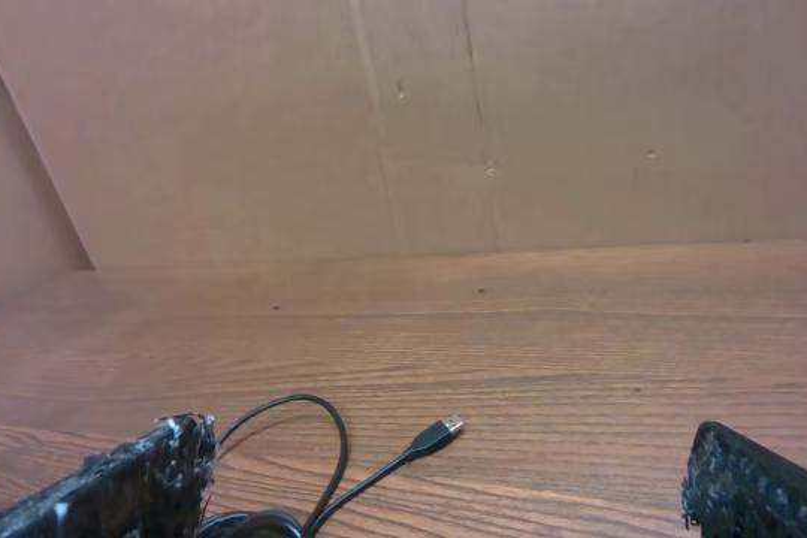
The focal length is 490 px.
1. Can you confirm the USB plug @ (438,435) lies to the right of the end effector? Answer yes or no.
no
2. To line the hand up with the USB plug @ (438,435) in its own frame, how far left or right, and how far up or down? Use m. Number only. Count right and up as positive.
-0.014, -0.188
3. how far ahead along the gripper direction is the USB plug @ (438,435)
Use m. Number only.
0.199
